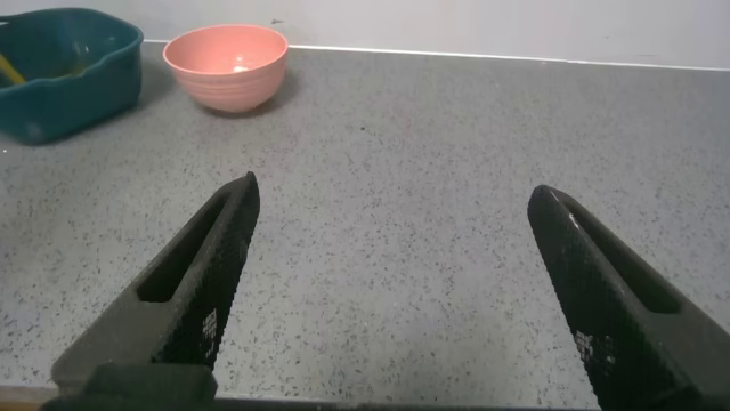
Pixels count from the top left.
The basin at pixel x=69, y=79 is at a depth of 39.1 cm.
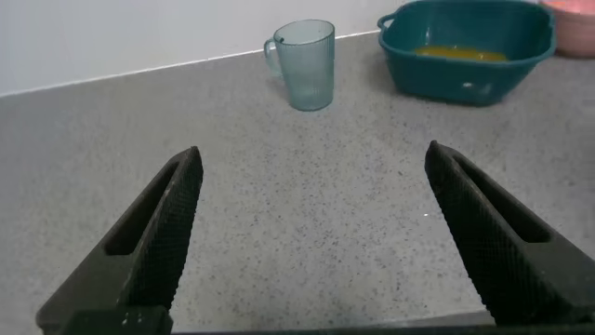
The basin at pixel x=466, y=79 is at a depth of 36.9 cm.
